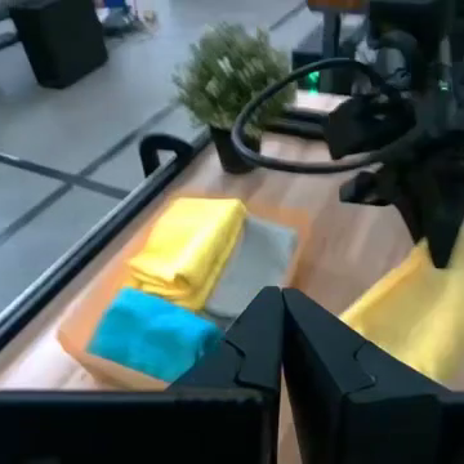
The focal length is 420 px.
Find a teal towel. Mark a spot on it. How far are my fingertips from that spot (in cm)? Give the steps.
Where the fingertips would meet: pixel (288, 308), depth ≈ 11.0 cm
Teal towel: pixel (152, 337), depth ≈ 40.3 cm
Ahead = object depth - fingertip depth = 40.3 - 11.0 = 29.3 cm
Right of the fingertips ≈ -10.3 cm
Down from the fingertips ≈ 7.9 cm
Straight-line distance = sqrt(ahead^2 + right^2 + down^2) = sqrt(29.3^2 + (-10.3)^2 + 7.9^2) = 32.0 cm
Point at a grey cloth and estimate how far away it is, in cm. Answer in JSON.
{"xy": [264, 249], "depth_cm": 49.0}
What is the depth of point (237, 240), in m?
0.48
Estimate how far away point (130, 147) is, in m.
2.46
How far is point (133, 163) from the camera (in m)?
2.32
